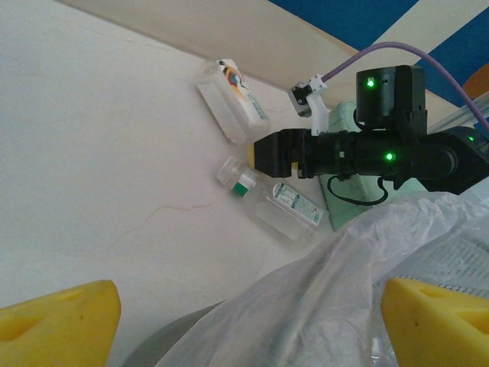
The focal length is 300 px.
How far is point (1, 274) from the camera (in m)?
0.266
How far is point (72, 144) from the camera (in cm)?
34.8
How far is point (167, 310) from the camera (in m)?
0.324
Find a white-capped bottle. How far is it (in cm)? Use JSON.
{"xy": [273, 202], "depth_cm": 42.3}
